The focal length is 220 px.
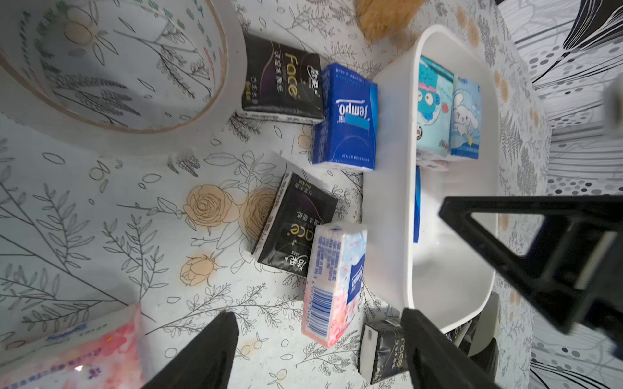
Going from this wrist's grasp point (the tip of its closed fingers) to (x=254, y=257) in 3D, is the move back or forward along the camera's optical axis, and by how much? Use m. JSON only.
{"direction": "forward", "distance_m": 0.068}

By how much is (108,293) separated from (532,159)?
0.790 meters

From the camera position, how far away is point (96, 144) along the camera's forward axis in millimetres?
86

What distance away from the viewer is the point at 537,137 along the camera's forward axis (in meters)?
0.565

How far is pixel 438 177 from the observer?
0.294 meters

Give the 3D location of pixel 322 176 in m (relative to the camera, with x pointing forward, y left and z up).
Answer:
(0.198, -0.006, 0.017)

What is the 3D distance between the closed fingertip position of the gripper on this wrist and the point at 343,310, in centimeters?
6.5

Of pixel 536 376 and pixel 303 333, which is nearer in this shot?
pixel 303 333

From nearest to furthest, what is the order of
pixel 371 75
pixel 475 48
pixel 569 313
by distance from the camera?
pixel 569 313, pixel 371 75, pixel 475 48

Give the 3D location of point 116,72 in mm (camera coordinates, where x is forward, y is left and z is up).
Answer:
(122, 111, 65)

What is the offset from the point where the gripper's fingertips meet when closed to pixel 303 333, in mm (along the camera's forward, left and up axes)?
(63, 9, -42)

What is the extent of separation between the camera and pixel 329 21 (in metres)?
0.202

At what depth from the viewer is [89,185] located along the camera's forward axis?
0.116m

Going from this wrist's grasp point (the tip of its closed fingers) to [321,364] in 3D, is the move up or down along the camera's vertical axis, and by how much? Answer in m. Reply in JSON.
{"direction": "down", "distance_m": 0.093}

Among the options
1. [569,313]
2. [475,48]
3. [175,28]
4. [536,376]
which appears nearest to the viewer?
[569,313]

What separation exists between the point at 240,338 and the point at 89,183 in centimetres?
13.0

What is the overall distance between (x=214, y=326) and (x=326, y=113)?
148 millimetres

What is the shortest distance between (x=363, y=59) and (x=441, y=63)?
7.8 cm

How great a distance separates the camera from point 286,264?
0.501ft

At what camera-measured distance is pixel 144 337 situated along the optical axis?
0.129 m

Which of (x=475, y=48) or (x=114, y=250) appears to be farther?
(x=475, y=48)

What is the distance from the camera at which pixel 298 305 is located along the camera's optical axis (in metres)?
0.185

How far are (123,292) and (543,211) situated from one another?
0.238 m

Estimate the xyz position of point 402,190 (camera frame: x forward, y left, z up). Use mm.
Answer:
(170, -67, 4)

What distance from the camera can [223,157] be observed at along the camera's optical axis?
152 millimetres

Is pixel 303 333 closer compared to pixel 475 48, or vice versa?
pixel 303 333

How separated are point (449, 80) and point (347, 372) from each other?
10.75 inches
